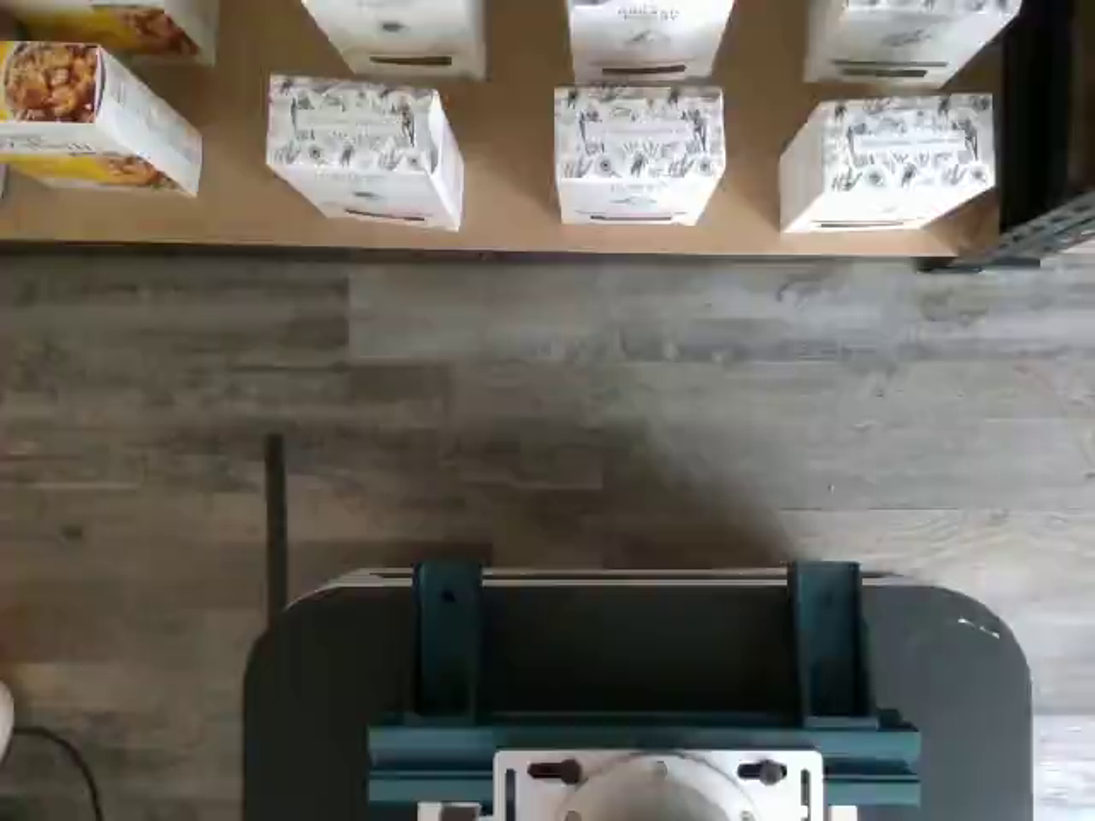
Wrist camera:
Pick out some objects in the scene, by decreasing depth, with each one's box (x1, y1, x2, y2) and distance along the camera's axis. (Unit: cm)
white patterned box: [568, 0, 734, 82], 85.6 cm
white patterned box: [267, 75, 464, 231], 75.4 cm
white patterned box: [554, 87, 725, 226], 75.2 cm
white patterned box: [778, 94, 996, 233], 74.6 cm
yellow and white food box: [0, 41, 202, 195], 74.5 cm

